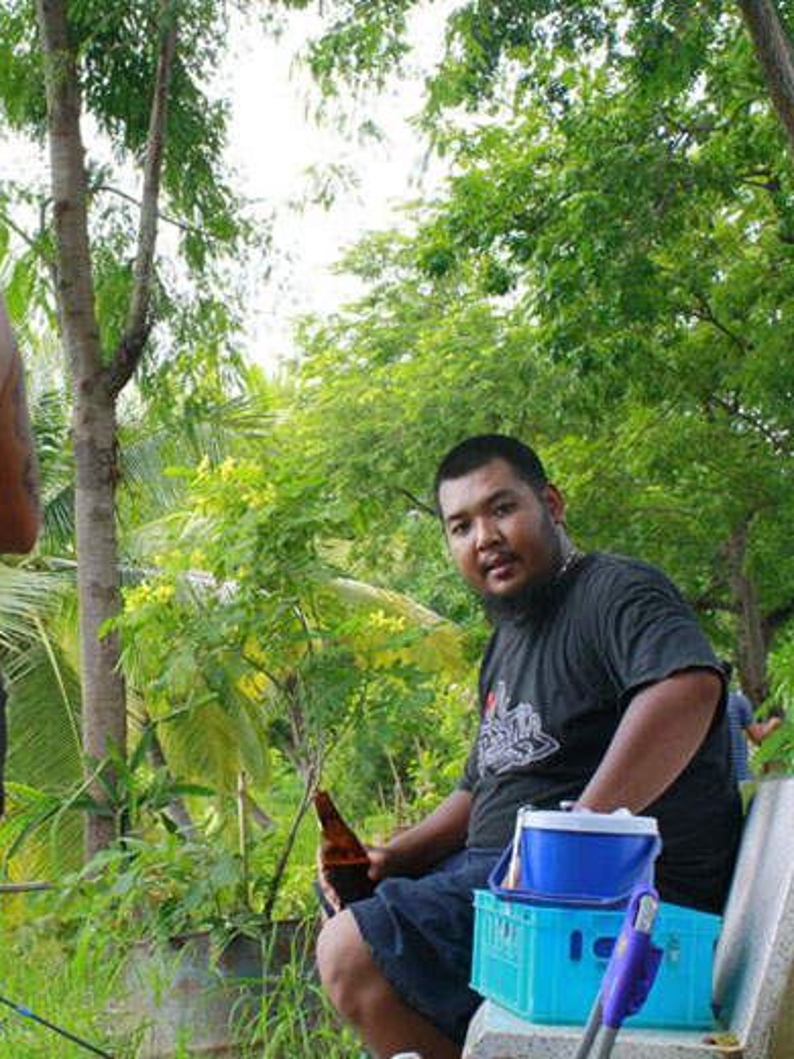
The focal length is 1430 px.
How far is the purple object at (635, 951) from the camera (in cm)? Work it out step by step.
Endpoints: (655, 893), (614, 1029)
Actual span ≈ 15.8 cm
Span in the image = √((655 − 614)² + (1029 − 893)²) = 142 px
Depth = focal length × actual span / span in the image = 1430 × 15.8 / 142 = 159.1 cm
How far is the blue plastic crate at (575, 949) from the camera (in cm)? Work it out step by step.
Endpoints: (471, 954), (714, 972)
Actual span ≈ 36.1 cm
Span in the image = √((714 − 471)² + (972 − 954)²) = 244 px
Depth = focal length × actual span / span in the image = 1430 × 36.1 / 244 = 211.6 cm
